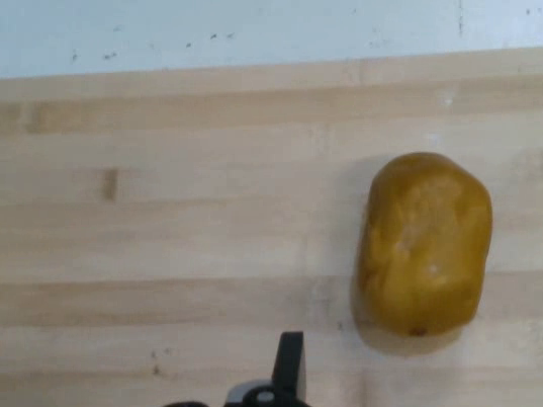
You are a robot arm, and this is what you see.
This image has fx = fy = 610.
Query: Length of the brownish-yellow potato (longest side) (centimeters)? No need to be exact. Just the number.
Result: 9
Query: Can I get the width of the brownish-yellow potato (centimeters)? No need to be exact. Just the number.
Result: 6
